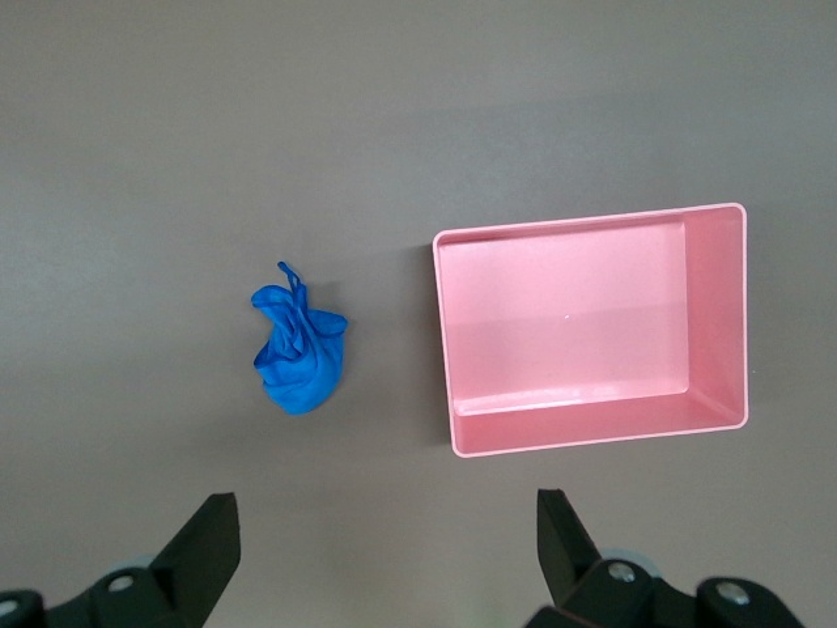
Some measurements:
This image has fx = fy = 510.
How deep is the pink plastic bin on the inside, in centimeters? 8.1
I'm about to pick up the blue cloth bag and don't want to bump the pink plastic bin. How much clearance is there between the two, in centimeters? 11.2
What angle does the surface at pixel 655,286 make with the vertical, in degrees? 90
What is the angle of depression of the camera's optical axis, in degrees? 82
